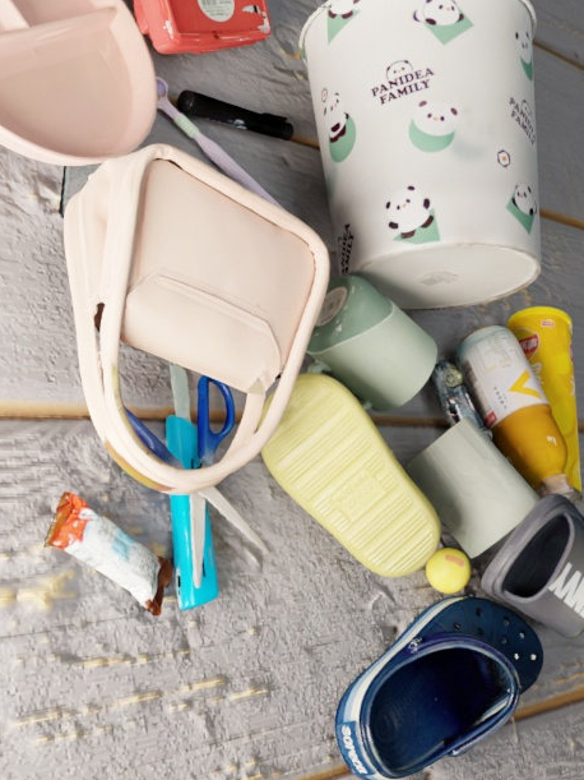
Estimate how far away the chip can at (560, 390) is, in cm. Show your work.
Opposite edges: (512, 314), (581, 491)
Actual span across the view ~ 20.1 cm
Apparent span = sqrt((581 - 512)**2 + (491 - 314)**2) = 190 px
Focal length ~ 1170 px
Distance from the camera = focal length * actual span / apparent span = 1170 * 20.1 / 190 = 123.8 cm
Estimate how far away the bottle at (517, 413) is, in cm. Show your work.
Opposite edges: (490, 326), (575, 501)
Actual span across the view ~ 19.4 cm
Apparent span = sqrt((575 - 490)**2 + (501 - 326)**2) = 195 px
Distance from the camera = focal length * actual span / apparent span = 1170 * 19.4 / 195 = 116.4 cm
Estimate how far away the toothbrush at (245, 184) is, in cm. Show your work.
Opposite edges: (84, 177), (278, 203)
Actual span across the view ~ 15.8 cm
Apparent span = sqrt((278 - 84)**2 + (203 - 177)**2) = 196 px
Distance from the camera = focal length * actual span / apparent span = 1170 * 15.8 / 196 = 94.3 cm
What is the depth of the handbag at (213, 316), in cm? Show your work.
Opposite edges: (171, 146), (171, 493)
Actual span across the view ~ 25.2 cm
Apparent span = 493 - 146 = 347 px
Distance from the camera = focal length * actual span / apparent span = 1170 * 25.2 / 347 = 85.0 cm
